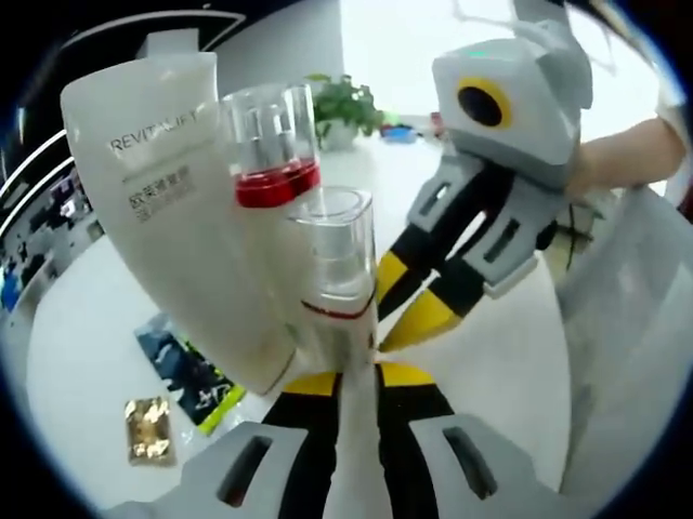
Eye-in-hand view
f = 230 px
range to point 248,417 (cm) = 11.6
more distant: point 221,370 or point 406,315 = point 406,315
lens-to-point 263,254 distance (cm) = 9.2
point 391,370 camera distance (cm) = 9.3
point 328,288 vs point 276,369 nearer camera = point 328,288
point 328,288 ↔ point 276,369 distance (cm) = 7.1
